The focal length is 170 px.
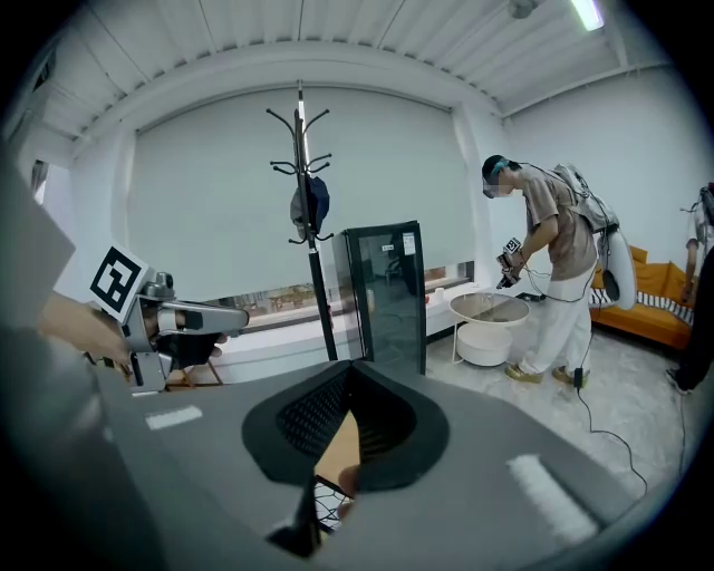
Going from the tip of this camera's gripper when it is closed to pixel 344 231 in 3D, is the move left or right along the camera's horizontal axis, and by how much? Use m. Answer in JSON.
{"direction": "left", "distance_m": 0.040}

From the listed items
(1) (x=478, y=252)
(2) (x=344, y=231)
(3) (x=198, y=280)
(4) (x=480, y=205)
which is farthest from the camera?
(1) (x=478, y=252)

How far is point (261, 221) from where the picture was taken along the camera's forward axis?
106.1 centimetres

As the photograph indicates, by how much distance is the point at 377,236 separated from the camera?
2.349 feet

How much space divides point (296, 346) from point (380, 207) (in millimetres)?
1179

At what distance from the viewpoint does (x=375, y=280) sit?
2.422 ft

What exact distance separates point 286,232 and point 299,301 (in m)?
0.547

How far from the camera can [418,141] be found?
1.244 meters

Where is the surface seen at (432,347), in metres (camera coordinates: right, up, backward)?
(0.659, -0.593, -1.304)

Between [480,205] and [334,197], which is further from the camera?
[480,205]

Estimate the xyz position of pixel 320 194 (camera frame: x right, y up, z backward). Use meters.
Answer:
(-0.147, 0.358, -0.673)

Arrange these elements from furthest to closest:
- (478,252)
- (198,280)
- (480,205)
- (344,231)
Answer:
(478,252) > (480,205) > (198,280) > (344,231)

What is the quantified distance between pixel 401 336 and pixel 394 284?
273 mm

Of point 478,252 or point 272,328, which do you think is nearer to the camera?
point 272,328

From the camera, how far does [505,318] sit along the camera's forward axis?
30.81 inches

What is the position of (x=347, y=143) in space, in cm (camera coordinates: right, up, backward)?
(-5.8, 104.7, -110.4)

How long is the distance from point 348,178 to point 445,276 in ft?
4.485

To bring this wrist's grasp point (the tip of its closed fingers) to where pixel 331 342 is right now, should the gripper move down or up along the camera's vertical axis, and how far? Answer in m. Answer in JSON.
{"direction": "down", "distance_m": 0.275}

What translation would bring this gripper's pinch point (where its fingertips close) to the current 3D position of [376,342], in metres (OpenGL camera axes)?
(0.110, -0.260, -0.670)

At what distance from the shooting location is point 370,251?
0.716 meters

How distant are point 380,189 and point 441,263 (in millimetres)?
861

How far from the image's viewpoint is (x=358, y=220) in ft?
3.989

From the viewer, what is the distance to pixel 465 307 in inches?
43.14

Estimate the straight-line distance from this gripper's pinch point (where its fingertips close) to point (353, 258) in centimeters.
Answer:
61.2

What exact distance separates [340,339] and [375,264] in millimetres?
664

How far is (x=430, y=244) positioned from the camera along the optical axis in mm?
1406

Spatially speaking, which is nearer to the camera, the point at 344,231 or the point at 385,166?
the point at 344,231
